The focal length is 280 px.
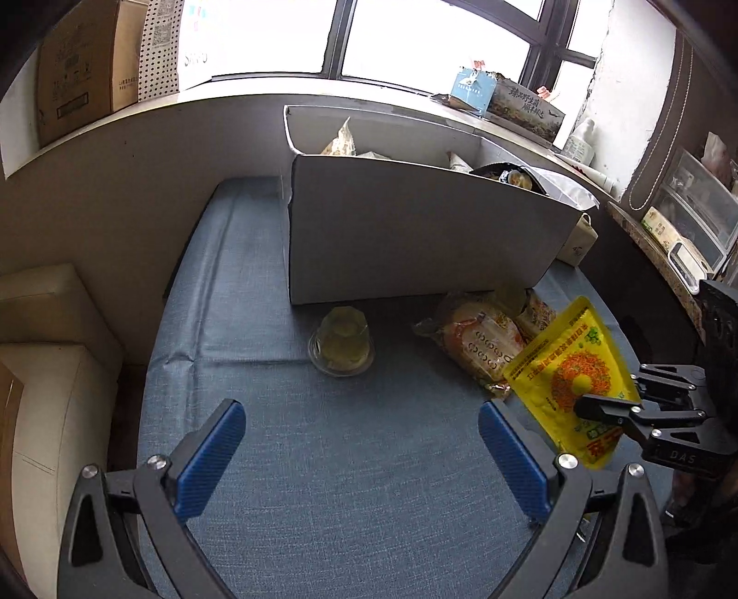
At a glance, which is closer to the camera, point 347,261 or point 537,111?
point 347,261

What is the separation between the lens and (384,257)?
0.673ft

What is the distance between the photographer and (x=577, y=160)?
0.56 m

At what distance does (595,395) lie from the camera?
144 millimetres

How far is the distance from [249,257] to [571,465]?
27.2 cm

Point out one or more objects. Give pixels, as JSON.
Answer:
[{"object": "clear jelly cup", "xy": [342, 343]}]

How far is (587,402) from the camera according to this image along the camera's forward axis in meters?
0.15

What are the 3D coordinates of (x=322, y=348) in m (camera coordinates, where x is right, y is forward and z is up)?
(-0.028, 0.187, -0.019)

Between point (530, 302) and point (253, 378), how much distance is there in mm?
264

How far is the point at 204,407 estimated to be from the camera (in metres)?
0.15

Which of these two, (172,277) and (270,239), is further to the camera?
(172,277)

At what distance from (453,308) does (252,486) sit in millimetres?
197

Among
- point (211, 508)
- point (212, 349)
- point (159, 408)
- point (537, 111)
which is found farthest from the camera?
point (537, 111)

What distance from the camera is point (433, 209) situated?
181 millimetres

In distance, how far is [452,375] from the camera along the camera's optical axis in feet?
0.67

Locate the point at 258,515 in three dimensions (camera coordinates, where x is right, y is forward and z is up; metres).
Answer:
(-0.058, 0.121, -0.109)

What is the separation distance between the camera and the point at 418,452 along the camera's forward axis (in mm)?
164

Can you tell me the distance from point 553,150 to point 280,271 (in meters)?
1.02
